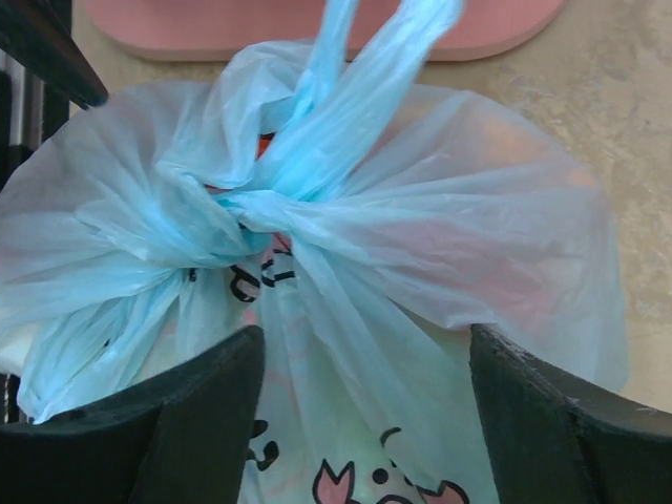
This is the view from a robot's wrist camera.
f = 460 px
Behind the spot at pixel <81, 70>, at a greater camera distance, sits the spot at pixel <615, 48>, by 19.6 centimetres.
